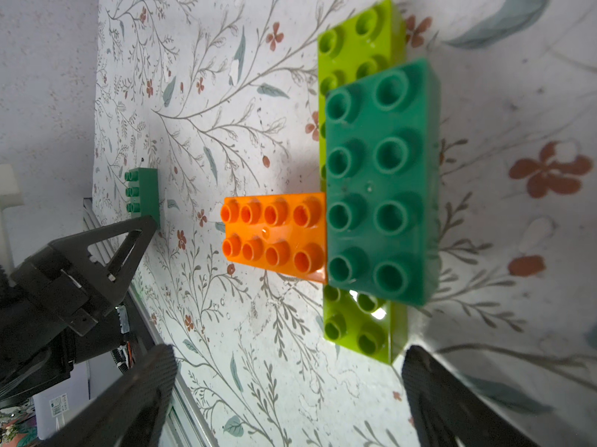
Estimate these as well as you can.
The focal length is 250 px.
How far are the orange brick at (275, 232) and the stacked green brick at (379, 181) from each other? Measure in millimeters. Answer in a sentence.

The real-world distance between the orange brick at (275, 232) and the stacked green brick at (379, 181) is approximately 49 millimeters.

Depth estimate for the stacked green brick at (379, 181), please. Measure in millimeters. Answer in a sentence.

From the lens, the stacked green brick at (379, 181) is about 76 millimeters away.

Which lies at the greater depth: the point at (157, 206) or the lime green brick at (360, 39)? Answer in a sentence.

Comparing the lime green brick at (360, 39) and the point at (157, 206), the more distant object is the point at (157, 206).

